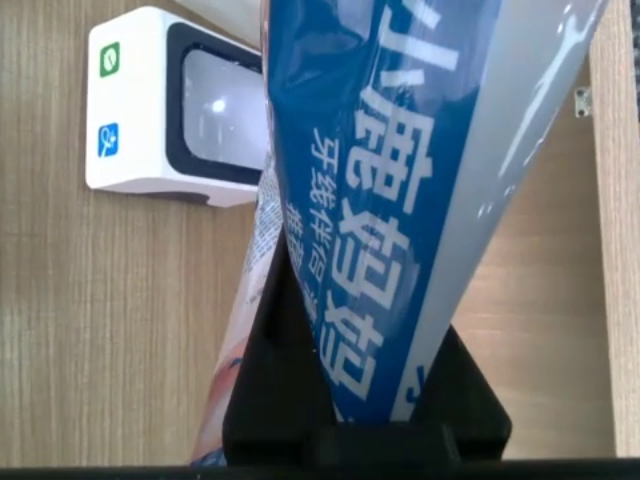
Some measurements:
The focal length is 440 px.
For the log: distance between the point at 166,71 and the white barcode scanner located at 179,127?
Approximately 1.2 in.
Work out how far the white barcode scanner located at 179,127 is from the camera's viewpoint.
It's roughly 9.6 in from the lens.
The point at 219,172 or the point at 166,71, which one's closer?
The point at 166,71 is the nearer one.
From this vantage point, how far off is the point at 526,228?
Maybe 17.4 in.
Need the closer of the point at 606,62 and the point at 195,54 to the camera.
Should be the point at 195,54.
